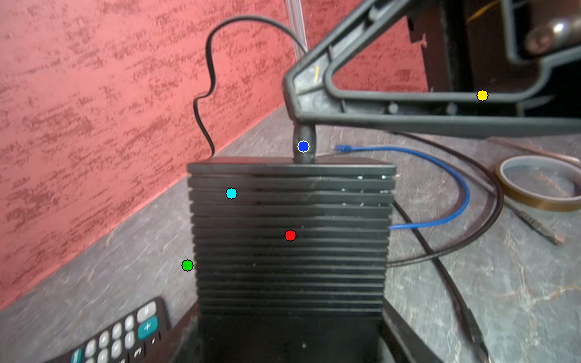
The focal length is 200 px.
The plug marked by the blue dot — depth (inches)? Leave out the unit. 2.9
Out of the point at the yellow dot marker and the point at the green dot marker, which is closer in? point at the yellow dot marker
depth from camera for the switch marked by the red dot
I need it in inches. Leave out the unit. 2.7
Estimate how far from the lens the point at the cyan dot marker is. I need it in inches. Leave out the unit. 2.6
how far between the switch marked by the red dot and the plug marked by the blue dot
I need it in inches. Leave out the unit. 1.1
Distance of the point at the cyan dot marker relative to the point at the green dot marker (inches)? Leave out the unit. 12.8
